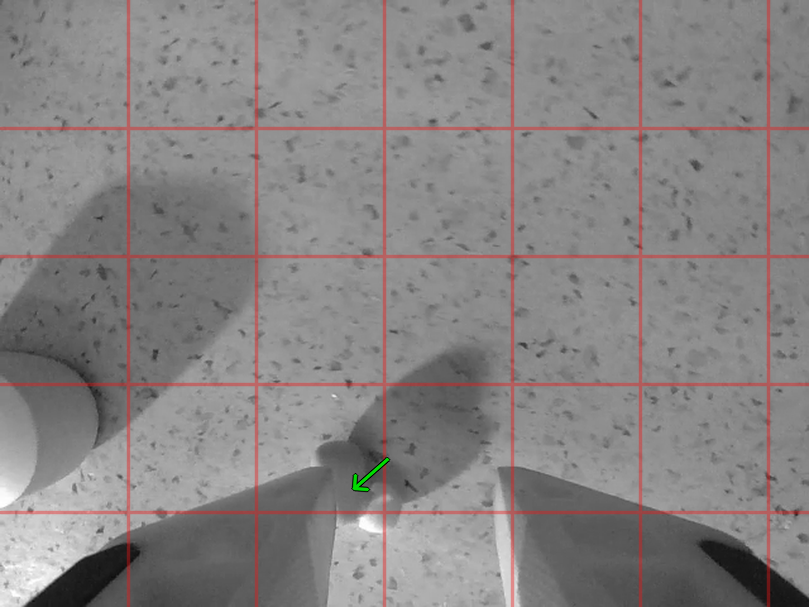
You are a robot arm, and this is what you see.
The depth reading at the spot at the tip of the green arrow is 125 mm.
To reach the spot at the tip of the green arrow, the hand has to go left.
